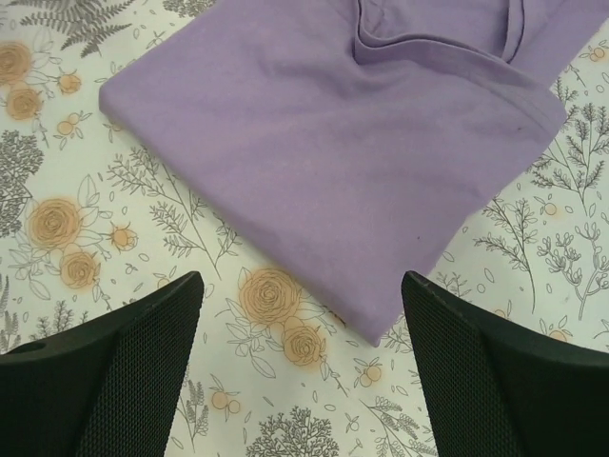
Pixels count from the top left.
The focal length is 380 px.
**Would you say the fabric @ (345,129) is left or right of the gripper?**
right

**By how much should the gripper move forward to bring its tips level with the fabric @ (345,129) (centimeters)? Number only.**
16.5

